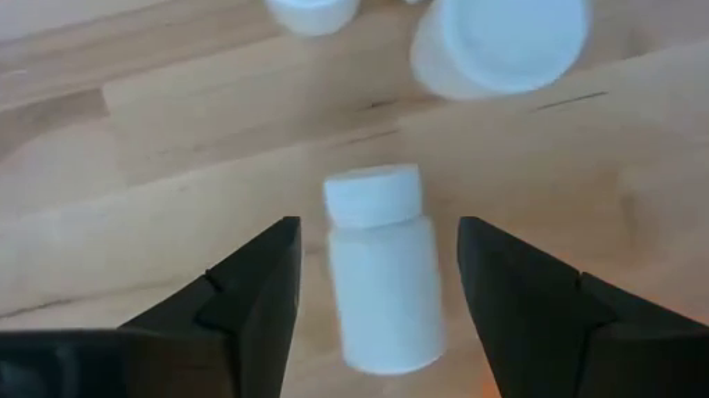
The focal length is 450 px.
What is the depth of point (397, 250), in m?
0.15
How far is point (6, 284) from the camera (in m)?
0.19
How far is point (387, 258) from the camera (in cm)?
15.4
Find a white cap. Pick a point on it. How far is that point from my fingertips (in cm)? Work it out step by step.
Where the fingertips would meet: at (388, 243), depth ≈ 10.9 cm
White cap: at (372, 194), depth ≈ 15.5 cm
Forward = object depth - fingertip depth = 15.5 - 10.9 = 4.6 cm
Right of the fingertips ≈ -0.1 cm
Down from the fingertips ≈ -0.9 cm
Distance = √(forward² + right² + down²) = √(4.6² + (-0.1)² + (-0.9)²) = 4.7 cm
